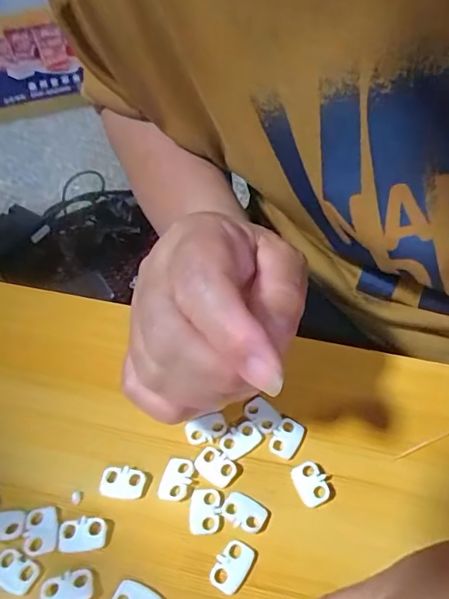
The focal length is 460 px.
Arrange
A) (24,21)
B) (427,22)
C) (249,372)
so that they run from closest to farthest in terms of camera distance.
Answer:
(249,372), (427,22), (24,21)

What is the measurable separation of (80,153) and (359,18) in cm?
130.2

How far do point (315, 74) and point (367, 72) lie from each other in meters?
0.021

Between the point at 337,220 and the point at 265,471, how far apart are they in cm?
11.9

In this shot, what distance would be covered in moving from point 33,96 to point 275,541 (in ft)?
4.988

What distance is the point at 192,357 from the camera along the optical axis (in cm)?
15.7

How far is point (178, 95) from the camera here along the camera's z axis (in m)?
0.274

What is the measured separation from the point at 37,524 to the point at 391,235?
194mm

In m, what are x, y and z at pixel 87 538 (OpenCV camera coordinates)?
(-0.054, 0.097, 0.185)

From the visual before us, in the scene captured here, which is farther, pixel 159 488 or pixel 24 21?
pixel 24 21

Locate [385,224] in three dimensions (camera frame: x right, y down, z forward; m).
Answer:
(0.073, -0.033, 0.201)

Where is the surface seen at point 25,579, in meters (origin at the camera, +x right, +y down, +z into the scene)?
(-0.076, 0.108, 0.179)

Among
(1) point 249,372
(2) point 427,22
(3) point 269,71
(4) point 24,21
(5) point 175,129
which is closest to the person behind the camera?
(1) point 249,372

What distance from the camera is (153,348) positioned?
16.3cm

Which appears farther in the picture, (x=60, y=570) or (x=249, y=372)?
(x=60, y=570)

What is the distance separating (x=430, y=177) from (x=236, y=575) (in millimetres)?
184

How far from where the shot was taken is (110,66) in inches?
11.52

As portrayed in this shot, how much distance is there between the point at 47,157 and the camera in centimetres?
135.2

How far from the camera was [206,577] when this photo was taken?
0.564 ft

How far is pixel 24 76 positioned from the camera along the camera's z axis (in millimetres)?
1405

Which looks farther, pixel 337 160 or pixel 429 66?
pixel 337 160

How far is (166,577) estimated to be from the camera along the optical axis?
17.4cm

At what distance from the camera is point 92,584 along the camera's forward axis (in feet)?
0.569
